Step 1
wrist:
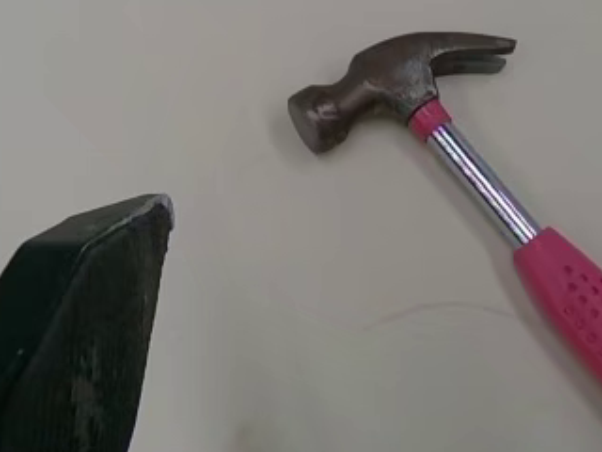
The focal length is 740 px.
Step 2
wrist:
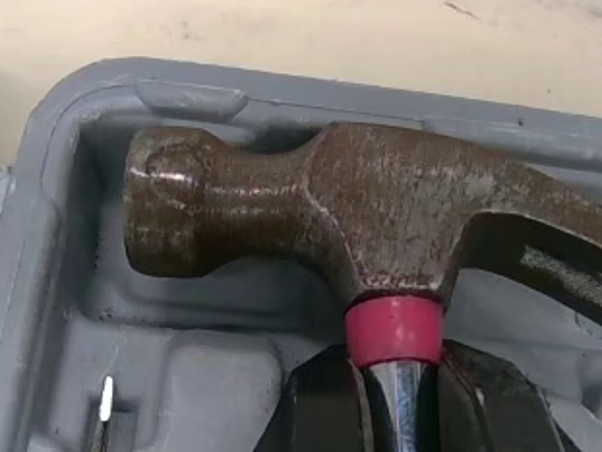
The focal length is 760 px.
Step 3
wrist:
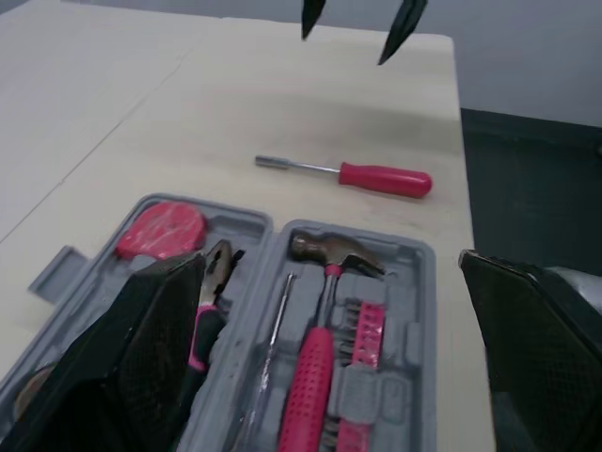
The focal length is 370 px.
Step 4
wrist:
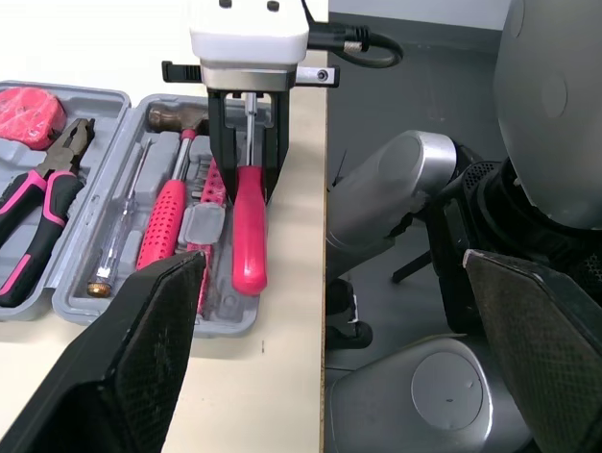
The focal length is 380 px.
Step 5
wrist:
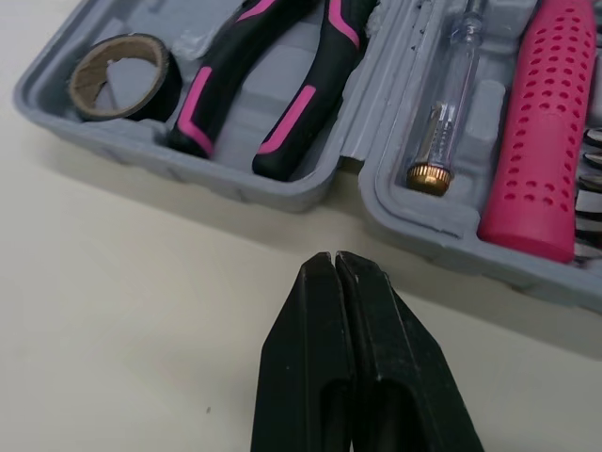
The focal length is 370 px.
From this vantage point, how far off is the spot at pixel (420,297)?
0.12 m
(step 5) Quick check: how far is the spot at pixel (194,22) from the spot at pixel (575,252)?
0.16 m
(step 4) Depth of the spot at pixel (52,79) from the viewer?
0.36 m
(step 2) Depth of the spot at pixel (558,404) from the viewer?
0.10 m
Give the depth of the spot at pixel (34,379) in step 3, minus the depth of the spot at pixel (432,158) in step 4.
-0.17 m
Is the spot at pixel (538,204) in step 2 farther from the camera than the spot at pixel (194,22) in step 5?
No
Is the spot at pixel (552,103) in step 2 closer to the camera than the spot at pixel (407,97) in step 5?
No
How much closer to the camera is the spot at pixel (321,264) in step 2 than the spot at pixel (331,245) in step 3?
0.19 m
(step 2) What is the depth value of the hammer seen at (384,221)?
0.10 m
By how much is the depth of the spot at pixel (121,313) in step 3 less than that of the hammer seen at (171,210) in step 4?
0.19 m
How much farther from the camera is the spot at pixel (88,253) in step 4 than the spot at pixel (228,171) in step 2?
0.14 m
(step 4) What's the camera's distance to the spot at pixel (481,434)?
0.27 m
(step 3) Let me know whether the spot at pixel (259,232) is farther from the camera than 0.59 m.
No
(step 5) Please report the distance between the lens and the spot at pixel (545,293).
0.11 m
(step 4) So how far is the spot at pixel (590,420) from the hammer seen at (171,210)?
0.24 m
